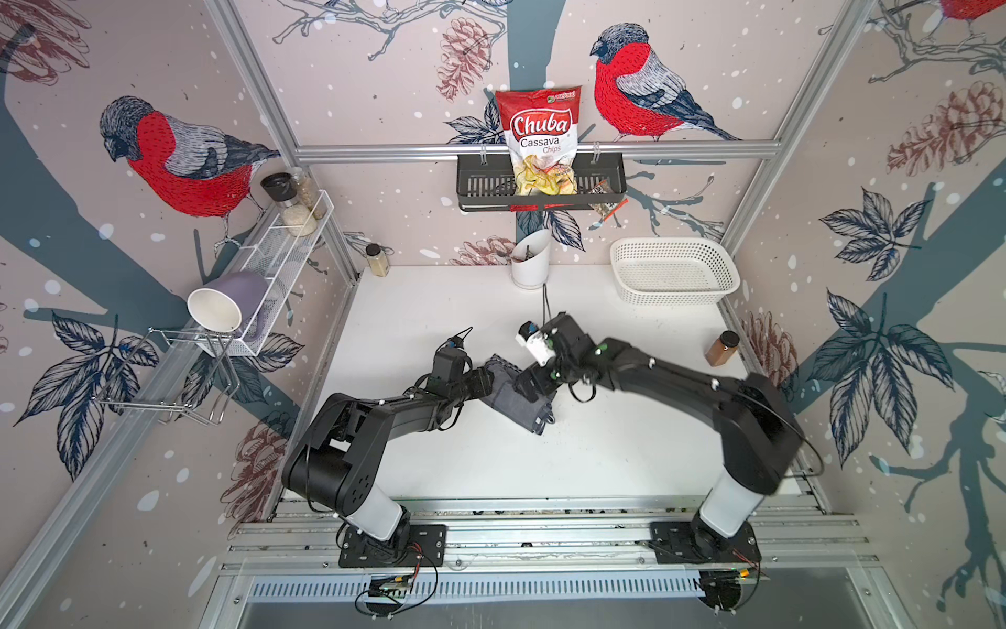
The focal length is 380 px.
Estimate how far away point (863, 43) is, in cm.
73.7
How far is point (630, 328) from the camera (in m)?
1.082
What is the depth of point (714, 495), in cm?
61.4
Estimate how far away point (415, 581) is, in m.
0.715
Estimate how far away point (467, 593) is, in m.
0.707
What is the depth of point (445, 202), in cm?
110.5
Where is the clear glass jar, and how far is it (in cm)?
(308, 194), 86.9 cm
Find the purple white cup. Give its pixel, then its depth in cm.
(221, 306), 61.9 cm
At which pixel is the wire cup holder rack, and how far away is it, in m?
(180, 372), 0.601 m
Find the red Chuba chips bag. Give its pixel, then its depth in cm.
(541, 127), 82.0 cm
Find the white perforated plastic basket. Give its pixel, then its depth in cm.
(649, 271), 123.1 cm
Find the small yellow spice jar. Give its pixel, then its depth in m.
(378, 258), 1.183 m
